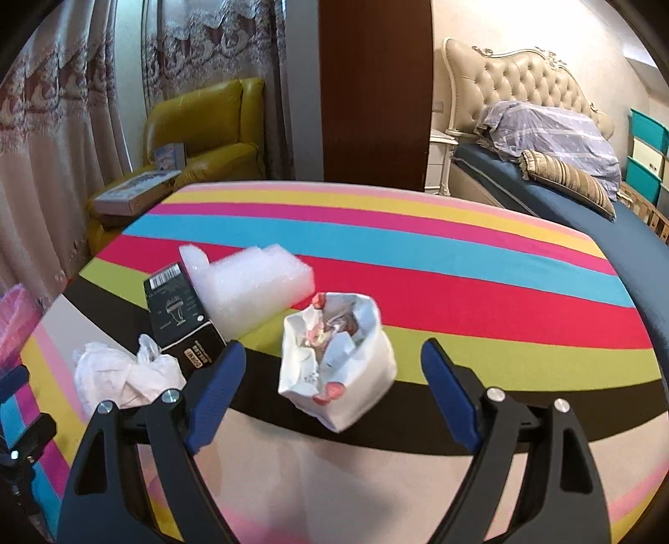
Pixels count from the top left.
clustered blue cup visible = NO
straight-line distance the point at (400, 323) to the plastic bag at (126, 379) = 17.4 centimeters
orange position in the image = no orange in view
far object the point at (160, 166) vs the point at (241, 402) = the point at (160, 166)
